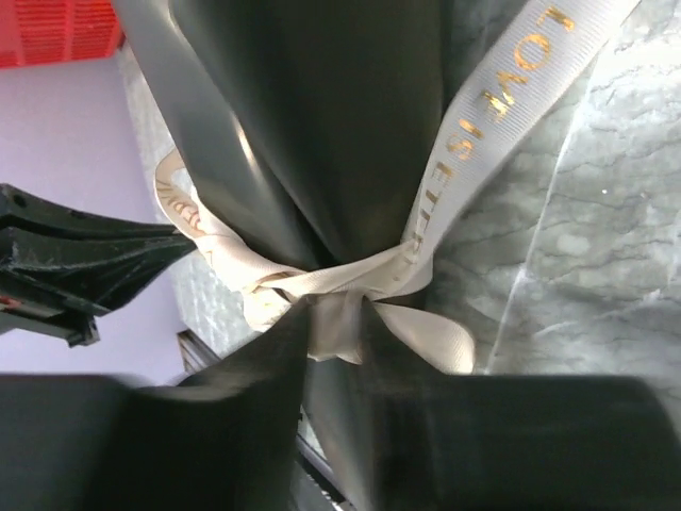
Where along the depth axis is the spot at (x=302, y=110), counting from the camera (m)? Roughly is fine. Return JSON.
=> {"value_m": 0.10}
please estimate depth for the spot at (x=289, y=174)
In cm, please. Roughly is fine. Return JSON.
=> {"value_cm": 11}
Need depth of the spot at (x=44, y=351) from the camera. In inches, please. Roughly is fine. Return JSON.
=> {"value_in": 25}
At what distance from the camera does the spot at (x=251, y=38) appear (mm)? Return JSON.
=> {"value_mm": 94}
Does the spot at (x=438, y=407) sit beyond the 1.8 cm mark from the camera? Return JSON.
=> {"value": true}
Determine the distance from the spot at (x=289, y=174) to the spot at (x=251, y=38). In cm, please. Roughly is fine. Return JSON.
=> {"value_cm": 3}
